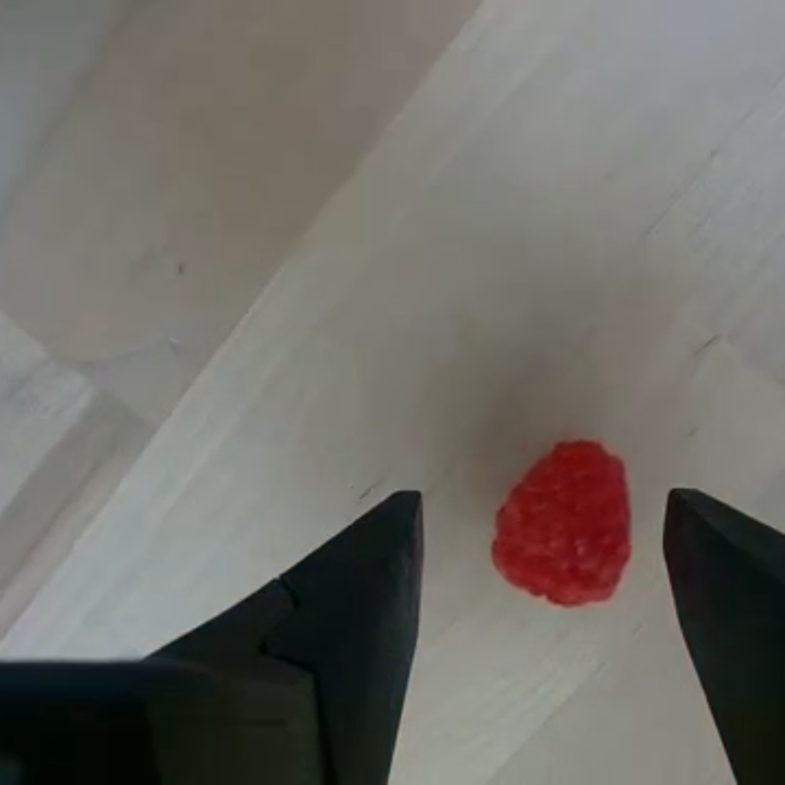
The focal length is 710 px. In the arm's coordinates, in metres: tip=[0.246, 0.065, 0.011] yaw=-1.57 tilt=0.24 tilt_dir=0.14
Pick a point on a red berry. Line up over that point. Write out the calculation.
Red berry: at (565, 524)
Going straight down, the gripper lands at: (526, 506)
Gap right in the picture ≈ 0.006 m
Gap up in the picture ≈ -0.003 m
Picture right, in the arm's axes = (cos(yaw), sin(yaw)) = (cos(-1.57), sin(-1.57)) = (0.001, -1.000)
Picture up, in the arm's axes = (-sin(yaw), cos(yaw)) = (1.000, 0.001)
Move = gap right × picture right + gap up × picture up = 0.006 × (0.001, -1.000) + (-0.003) × (1.000, 0.001) = (-0.003, -0.006) m
New position = tip + move = (0.246, 0.065) + (-0.003, -0.006) = (0.243, 0.059) m
Length of the move = √((-0.003)² + (-0.006)²) = 0.007 m
Already lined up (within 0.02 m)? 0.007 < 0.02, so yes
